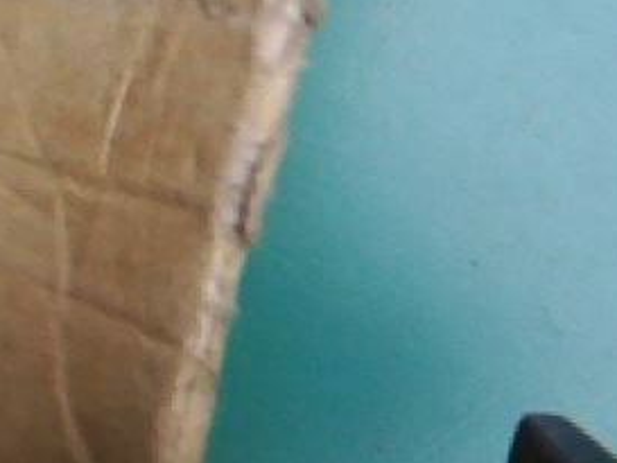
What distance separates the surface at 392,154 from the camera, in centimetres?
21.3

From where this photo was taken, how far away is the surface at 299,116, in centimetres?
21.3

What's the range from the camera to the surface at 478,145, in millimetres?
214

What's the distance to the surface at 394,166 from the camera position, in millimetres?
213

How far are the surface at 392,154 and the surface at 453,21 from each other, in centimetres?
2.8

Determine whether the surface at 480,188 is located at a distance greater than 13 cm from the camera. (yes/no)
yes

